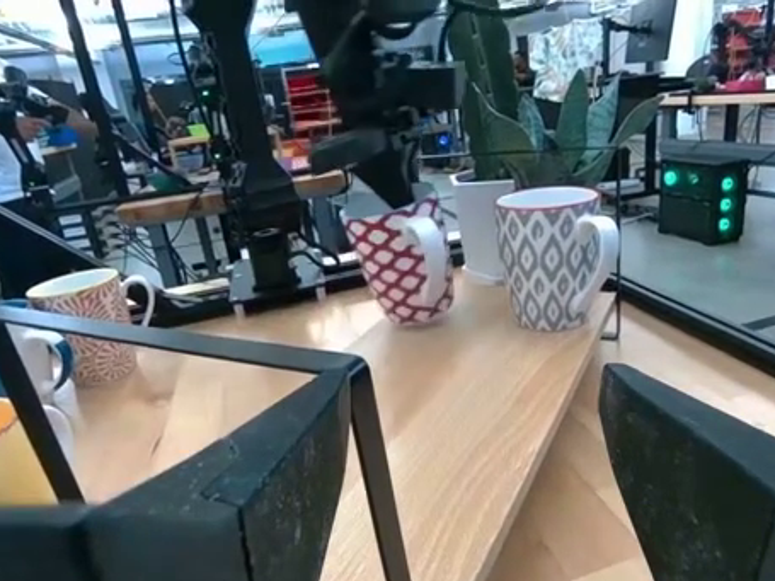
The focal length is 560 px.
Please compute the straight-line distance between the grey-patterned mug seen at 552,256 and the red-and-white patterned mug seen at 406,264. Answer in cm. ~12.4 centimeters
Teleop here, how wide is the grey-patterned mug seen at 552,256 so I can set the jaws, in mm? ~86 millimeters
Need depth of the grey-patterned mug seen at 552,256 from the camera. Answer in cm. ~42.0 centimeters
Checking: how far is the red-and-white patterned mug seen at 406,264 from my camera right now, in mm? ~474 millimeters
